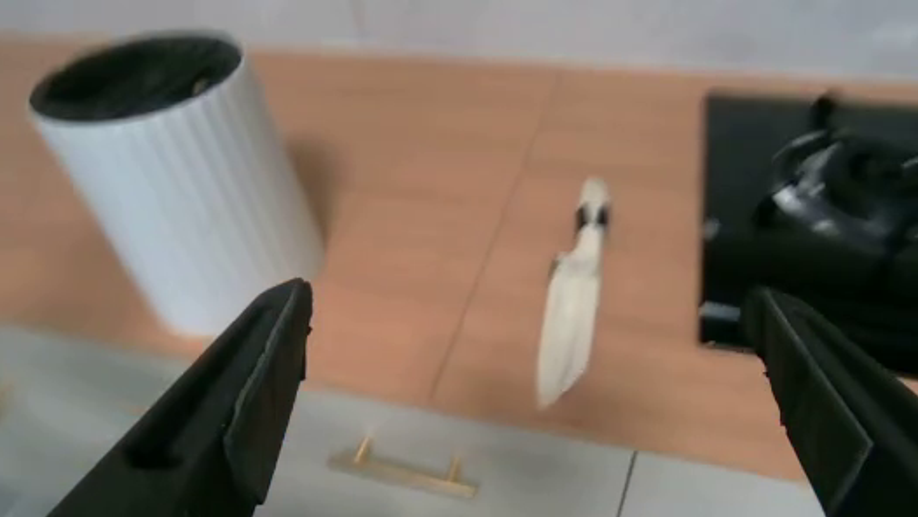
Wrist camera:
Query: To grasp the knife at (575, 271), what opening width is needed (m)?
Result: The knife at (575, 271) is approximately 0.043 m in width.
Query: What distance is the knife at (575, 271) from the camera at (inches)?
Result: Relative to the camera, the knife at (575, 271) sits at a depth of 19.7 in.
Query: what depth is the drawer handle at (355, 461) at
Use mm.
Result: Along the camera's viewing axis, the drawer handle at (355, 461) is 612 mm out.
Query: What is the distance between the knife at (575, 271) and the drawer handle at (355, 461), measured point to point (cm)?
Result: distance from the knife at (575, 271) to the drawer handle at (355, 461) is roughly 31.5 cm
